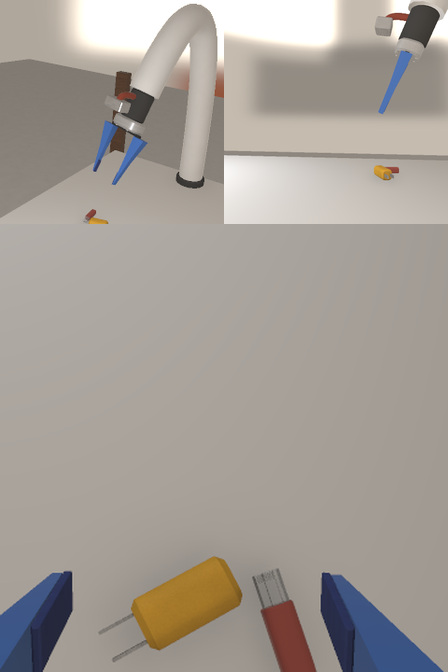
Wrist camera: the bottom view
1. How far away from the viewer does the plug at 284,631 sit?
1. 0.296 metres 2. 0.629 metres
1
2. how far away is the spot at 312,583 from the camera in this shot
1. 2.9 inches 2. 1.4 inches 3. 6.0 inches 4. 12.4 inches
4
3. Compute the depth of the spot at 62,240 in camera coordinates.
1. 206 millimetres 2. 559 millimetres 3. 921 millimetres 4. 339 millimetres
4
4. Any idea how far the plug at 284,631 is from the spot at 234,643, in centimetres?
2.5 centimetres
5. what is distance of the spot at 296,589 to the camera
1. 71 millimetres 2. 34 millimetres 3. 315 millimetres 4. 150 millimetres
3
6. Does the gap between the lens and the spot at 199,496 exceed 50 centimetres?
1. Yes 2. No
2
